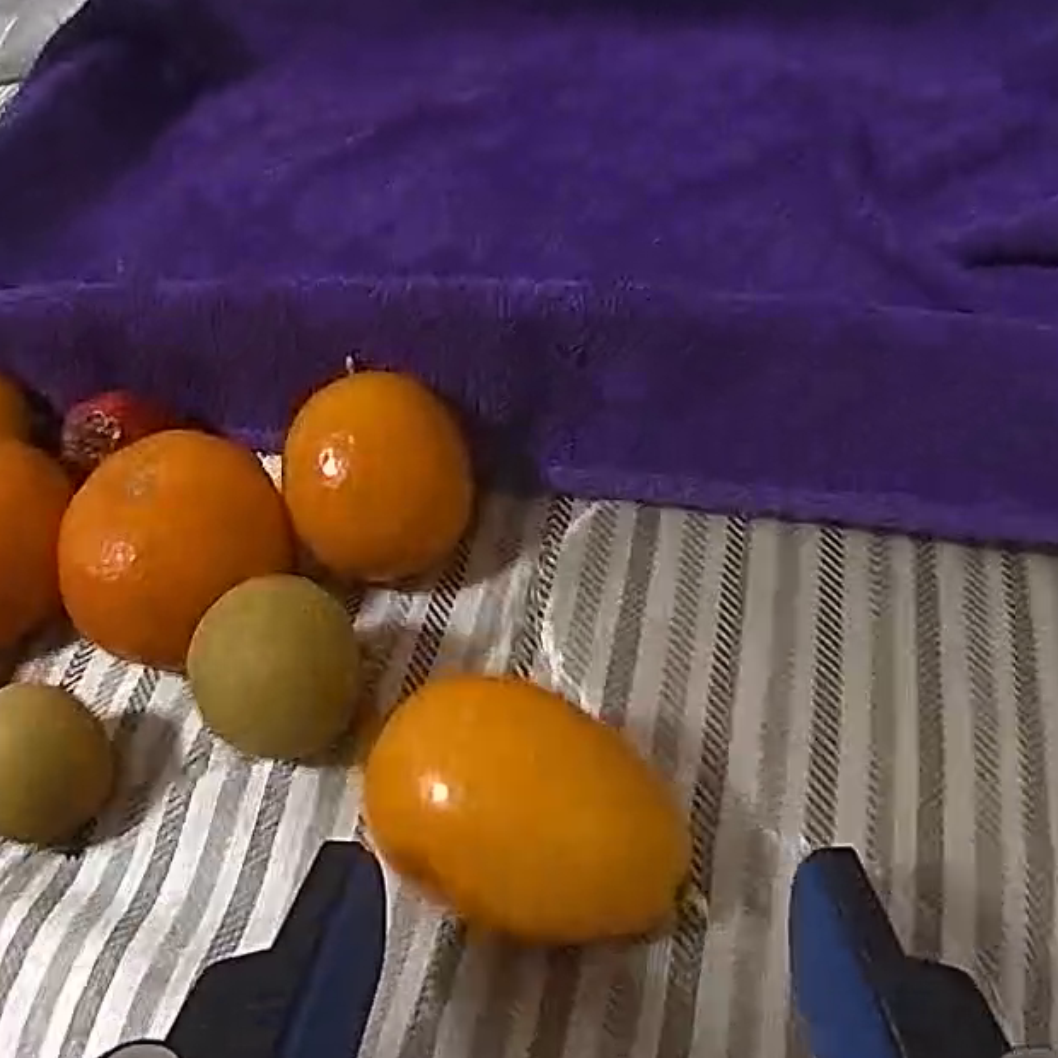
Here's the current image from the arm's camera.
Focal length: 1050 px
Query: Please tell me the depth of the towel near (739,226) as seen from the camera.
[A] 79.1 cm
[B] 42.0 cm
[C] 22.3 cm
Result: C
Query: Estimate the real-world distance between the yellow-orange oval fruit near (523,811) and the towel near (739,226).
[A] 15.5 cm
[B] 33.7 cm
Result: A
Query: gripper aperture needed for the yellow-orange oval fruit near (523,811)?
[A] 3.0 cm
[B] 1.4 cm
Result: A
Query: Length of the yellow-orange oval fruit near (523,811) (longest side)?
[A] 10.3 cm
[B] 4.2 cm
[C] 6.6 cm
[D] 16.1 cm
Result: B
Query: Nearer to camera: the yellow-orange oval fruit near (523,811), or the oval orange fruit near (181,517)?
[A] the oval orange fruit
[B] the yellow-orange oval fruit
Result: B
